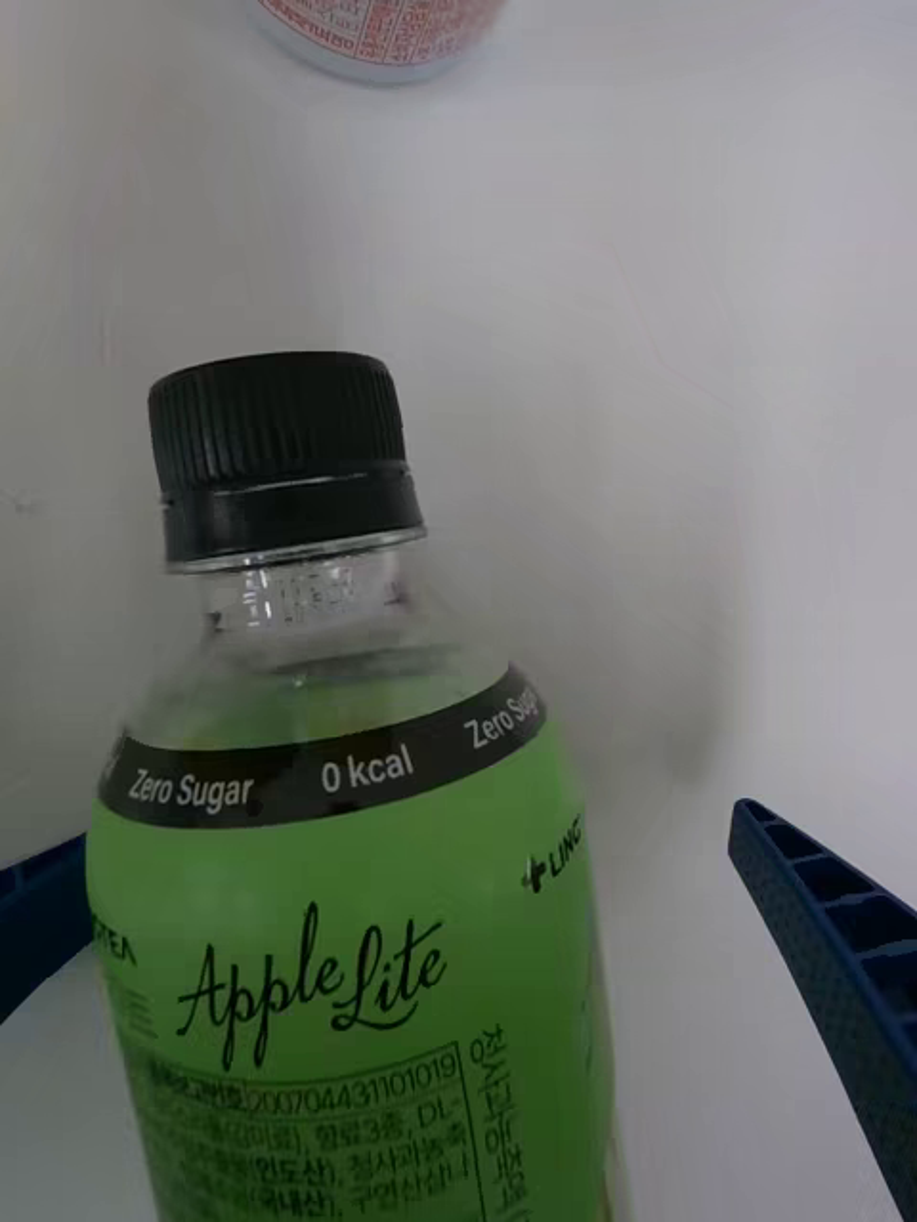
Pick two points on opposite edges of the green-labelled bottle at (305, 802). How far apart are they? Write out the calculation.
True span: about 5.6 cm
Edges: (90, 828), (570, 772)
Apparent span = sqrt((570 - 90)^2 + (828 - 772)^2) = 483 px
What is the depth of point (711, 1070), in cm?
16.8
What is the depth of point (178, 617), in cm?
12.3
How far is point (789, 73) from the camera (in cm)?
15.0
